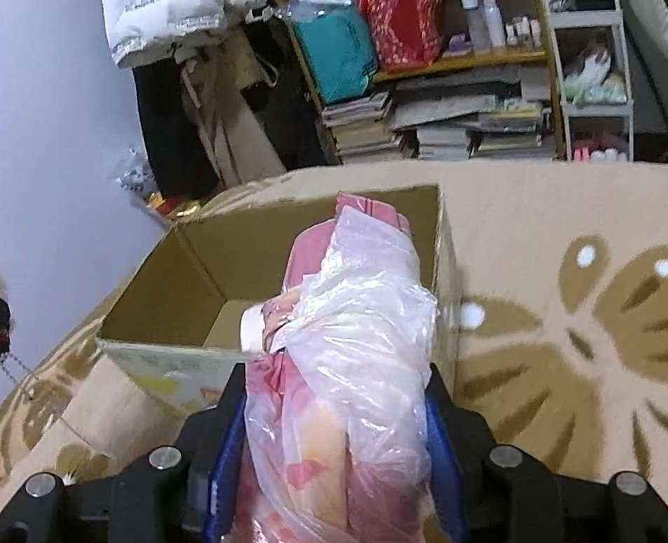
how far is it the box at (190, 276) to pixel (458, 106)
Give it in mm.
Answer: 965 mm
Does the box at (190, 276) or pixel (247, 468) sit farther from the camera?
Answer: the box at (190, 276)
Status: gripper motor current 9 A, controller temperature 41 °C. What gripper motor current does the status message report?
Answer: The reported gripper motor current is 9 A.
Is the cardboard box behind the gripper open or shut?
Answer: The cardboard box is open.
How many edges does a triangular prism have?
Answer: Nine edges.
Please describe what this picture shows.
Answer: A black and blue gripper holds a pink item wrapped in clear plastic in front of a cardboard box on floral-patterned fabric, with shelves and hanging clothes in the background.
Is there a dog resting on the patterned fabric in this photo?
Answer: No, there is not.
